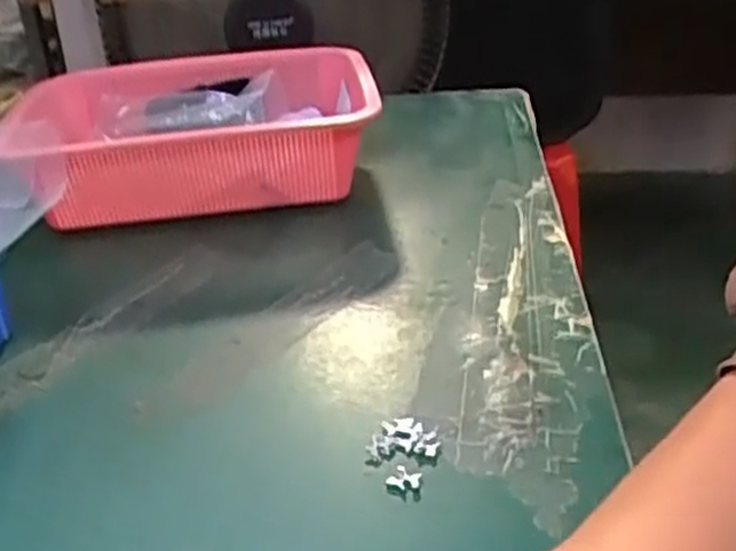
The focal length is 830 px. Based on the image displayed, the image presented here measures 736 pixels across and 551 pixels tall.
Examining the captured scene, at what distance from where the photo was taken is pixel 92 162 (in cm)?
59.4

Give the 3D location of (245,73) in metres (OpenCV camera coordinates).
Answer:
(-0.111, -0.184, 0.754)

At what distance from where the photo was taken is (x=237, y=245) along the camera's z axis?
24.49 inches

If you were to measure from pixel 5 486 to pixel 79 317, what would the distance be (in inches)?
6.09

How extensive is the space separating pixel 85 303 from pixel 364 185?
0.825 feet

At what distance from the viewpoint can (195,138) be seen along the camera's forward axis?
58.6 cm

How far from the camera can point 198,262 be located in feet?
1.947

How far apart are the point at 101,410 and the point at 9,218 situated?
12.0cm

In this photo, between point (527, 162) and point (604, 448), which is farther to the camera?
point (527, 162)

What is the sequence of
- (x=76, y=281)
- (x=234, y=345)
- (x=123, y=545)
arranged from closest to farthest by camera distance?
(x=123, y=545) < (x=234, y=345) < (x=76, y=281)

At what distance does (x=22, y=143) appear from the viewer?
57.9cm

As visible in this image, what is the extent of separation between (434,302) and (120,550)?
0.249 m

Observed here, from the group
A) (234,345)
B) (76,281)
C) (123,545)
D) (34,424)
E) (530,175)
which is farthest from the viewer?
(530,175)

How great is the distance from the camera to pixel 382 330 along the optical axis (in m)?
0.506

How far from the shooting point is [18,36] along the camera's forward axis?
176.0 cm

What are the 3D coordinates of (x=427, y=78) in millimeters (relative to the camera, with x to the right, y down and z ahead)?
(71, -236, 1002)

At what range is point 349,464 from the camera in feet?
1.335

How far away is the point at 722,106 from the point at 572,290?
6.962 feet

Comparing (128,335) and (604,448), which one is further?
(128,335)

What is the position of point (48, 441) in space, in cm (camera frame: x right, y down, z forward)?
(-16.9, 8.8, 43.5)

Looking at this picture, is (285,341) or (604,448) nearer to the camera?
(604,448)

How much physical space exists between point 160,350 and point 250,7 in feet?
1.494

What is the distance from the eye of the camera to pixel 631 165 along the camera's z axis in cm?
225.6
